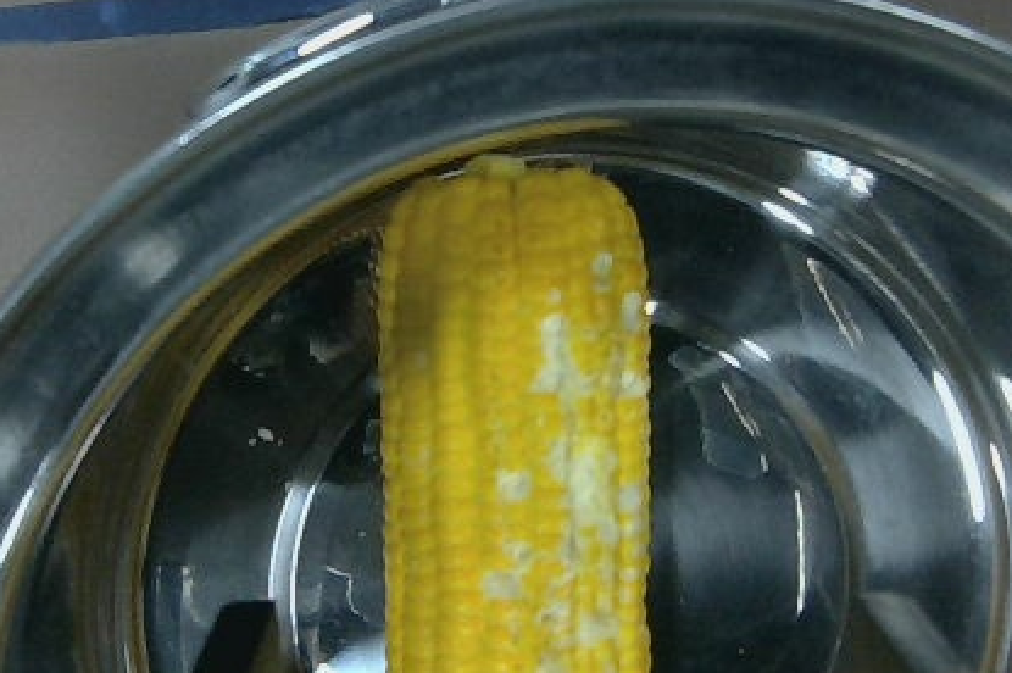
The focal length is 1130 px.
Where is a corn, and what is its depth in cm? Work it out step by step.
Location: (508, 274)
Edge pixels: (386, 486), (647, 486)
Size in the image = 647 - 386 = 261 px
True size ≈ 4.8 cm
Distance from the camera = focal length × true size / size in the image = 1130 × 4.8 / 261 = 20.8 cm
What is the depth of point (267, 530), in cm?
24.6
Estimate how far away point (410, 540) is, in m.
0.204
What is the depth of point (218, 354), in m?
0.230
